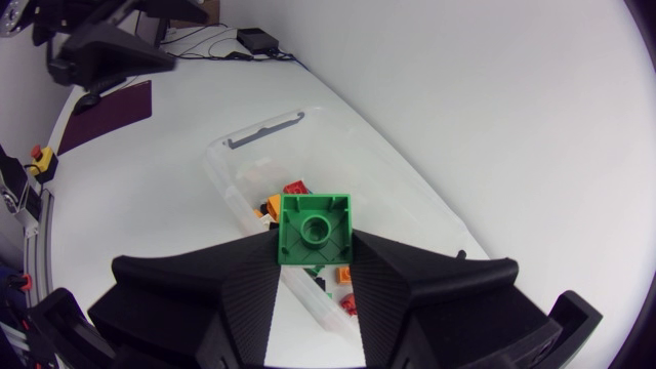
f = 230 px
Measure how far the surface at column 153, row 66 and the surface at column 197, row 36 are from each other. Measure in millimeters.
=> 1161
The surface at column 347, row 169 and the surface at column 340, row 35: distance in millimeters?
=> 526
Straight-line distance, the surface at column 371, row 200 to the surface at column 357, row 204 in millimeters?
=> 29
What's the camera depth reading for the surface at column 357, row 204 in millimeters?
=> 344
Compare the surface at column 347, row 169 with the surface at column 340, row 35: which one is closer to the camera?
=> surface at column 347, row 169
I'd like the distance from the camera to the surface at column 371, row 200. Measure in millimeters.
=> 322
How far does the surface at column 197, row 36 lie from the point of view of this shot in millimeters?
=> 947
